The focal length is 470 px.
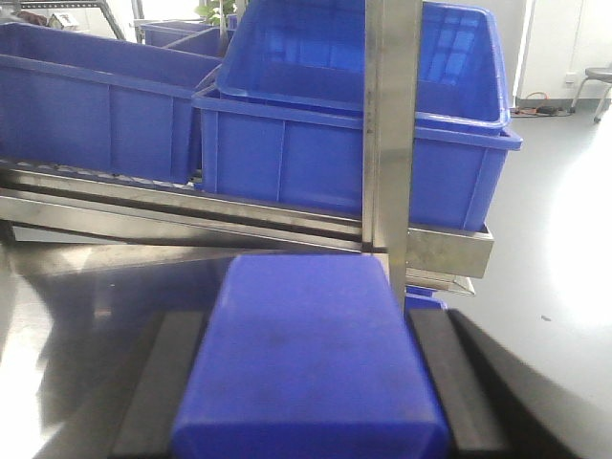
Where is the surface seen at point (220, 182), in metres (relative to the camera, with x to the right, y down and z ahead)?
(-0.130, -0.048, 0.724)

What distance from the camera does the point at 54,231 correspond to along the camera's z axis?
71.9 centimetres

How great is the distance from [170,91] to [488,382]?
0.712 meters

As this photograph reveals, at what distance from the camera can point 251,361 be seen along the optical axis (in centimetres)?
8.8

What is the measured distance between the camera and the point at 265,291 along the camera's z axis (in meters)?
0.109

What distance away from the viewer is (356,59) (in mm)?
921

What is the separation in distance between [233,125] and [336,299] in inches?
23.97

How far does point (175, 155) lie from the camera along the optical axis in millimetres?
774

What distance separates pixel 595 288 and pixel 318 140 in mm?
1572

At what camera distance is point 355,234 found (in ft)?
2.277

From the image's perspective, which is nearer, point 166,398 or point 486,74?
point 166,398

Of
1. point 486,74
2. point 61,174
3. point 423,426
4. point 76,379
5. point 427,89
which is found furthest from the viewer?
point 427,89

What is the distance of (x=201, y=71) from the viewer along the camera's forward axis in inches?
36.46

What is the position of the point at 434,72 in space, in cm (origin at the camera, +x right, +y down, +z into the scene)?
(24.8, -27.2, 91.8)

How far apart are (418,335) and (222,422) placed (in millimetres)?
44

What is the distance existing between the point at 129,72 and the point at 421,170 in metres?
0.610

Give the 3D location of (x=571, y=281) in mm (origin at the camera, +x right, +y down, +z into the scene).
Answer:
(1016, 262, 1829)

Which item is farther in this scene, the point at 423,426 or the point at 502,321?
the point at 502,321

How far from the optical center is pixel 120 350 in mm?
507

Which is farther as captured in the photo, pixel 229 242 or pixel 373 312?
pixel 229 242

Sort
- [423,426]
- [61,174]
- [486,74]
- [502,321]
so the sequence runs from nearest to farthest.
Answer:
[423,426] → [61,174] → [486,74] → [502,321]

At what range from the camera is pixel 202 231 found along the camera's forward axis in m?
0.698

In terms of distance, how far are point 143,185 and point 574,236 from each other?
205.5 centimetres
